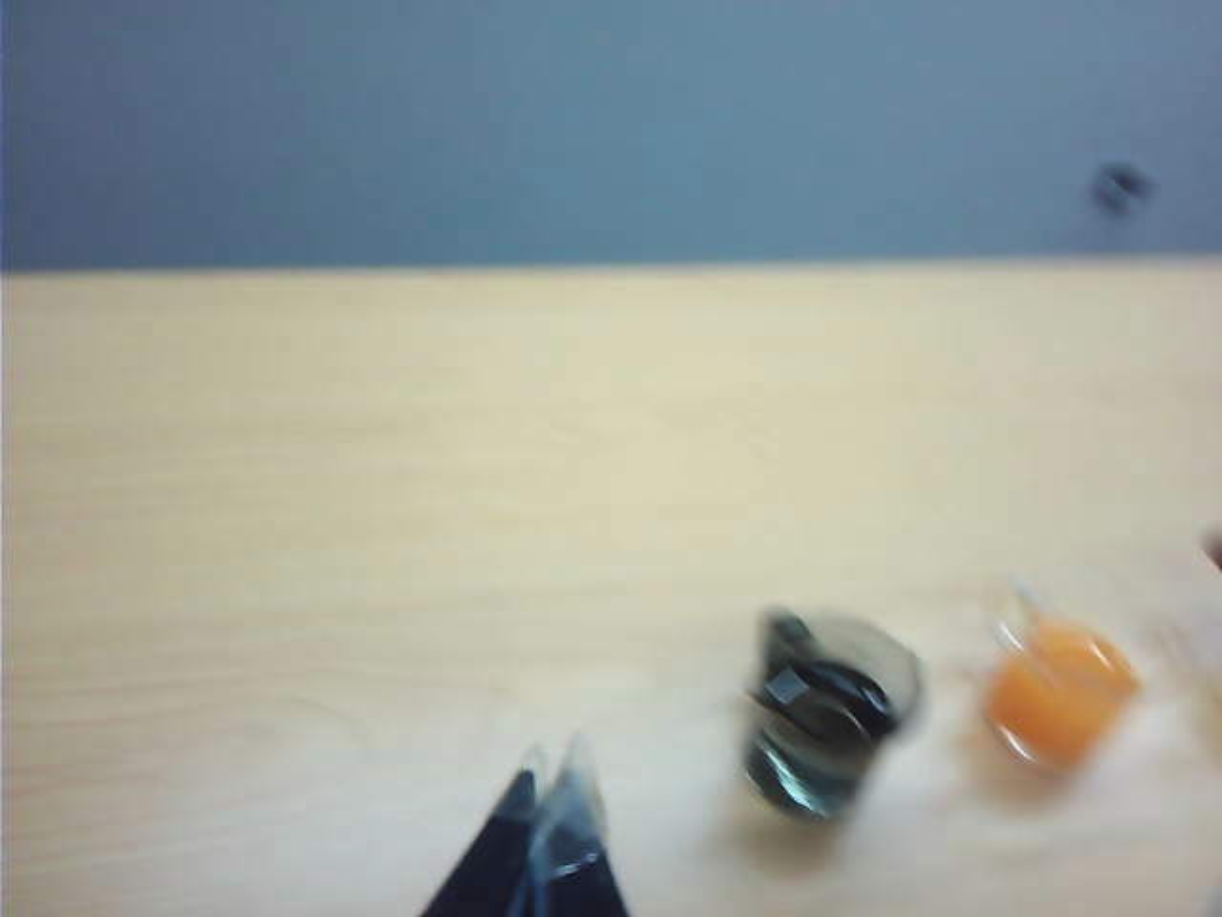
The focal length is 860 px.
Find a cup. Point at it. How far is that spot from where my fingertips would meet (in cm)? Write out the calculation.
Where the fingertips would meet: pixel (542, 808), depth ≈ 9.5 cm
Cup: pixel (837, 688), depth ≈ 31.6 cm
Forward = object depth − fingertip depth = 31.6 − 9.5 = 22.1 cm
Right of the fingertips ≈ 8.6 cm
Down from the fingertips ≈ 4.5 cm
Straight-line distance = √(forward² + right² + down²) = √(22.1² + 8.6² + 4.5²) = 24.1 cm
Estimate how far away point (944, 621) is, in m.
0.420
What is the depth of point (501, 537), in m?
0.439
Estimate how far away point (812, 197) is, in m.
1.633
